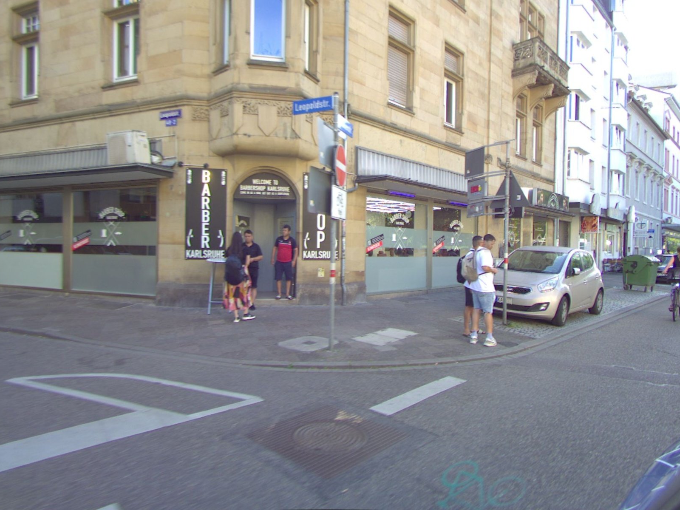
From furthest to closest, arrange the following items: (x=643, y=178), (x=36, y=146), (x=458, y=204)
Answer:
(x=643, y=178) → (x=458, y=204) → (x=36, y=146)

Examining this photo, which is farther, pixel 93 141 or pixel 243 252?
pixel 93 141

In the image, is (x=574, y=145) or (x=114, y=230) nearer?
(x=114, y=230)

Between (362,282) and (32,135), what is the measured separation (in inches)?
381

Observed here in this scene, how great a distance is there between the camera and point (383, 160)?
36.2 feet

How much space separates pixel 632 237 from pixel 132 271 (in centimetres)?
3441

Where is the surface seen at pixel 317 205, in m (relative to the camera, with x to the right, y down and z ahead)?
(-0.31, -0.64, 5.67)

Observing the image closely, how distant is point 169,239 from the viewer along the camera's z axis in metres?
9.55

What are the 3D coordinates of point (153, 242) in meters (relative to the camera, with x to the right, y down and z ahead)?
(-4.37, -0.29, 9.75)

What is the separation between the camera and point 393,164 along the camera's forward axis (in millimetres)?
11266

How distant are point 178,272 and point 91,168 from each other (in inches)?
111

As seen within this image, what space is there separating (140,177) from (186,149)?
55.3 inches

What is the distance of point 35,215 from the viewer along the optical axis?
44.7ft

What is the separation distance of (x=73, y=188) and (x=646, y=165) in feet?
128

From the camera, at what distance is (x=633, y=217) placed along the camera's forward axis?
26.4 metres

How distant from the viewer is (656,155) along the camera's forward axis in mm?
36477

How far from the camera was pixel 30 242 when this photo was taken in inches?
451

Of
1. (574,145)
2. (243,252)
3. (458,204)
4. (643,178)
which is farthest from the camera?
(643,178)

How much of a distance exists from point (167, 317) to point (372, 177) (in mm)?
5411

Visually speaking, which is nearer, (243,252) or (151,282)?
(243,252)

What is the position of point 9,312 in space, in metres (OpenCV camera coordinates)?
(-7.18, 1.20, 9.00)

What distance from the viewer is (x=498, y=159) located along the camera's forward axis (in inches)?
613

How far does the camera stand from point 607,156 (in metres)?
25.5
